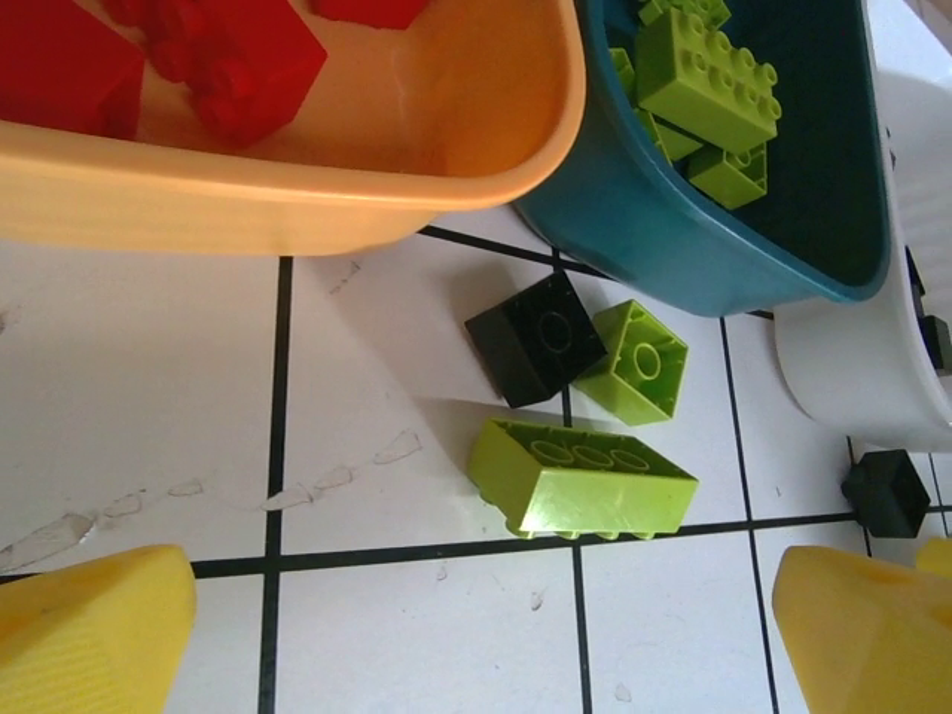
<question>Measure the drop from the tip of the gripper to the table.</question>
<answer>7.2 cm</answer>
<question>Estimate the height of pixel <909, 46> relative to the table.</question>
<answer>5.5 cm</answer>
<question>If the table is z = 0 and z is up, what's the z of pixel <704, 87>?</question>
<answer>4.6 cm</answer>
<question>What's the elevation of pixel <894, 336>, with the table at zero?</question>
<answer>5.8 cm</answer>
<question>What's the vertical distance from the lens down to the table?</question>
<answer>15.5 cm</answer>
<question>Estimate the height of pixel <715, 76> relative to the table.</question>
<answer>4.8 cm</answer>
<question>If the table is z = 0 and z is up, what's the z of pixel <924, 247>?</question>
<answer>2.4 cm</answer>
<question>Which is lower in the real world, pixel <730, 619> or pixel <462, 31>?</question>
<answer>pixel <730, 619></answer>
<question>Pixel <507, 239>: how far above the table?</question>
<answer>0.0 cm</answer>
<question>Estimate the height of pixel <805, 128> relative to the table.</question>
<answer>4.0 cm</answer>
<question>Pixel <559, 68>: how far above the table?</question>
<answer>6.3 cm</answer>
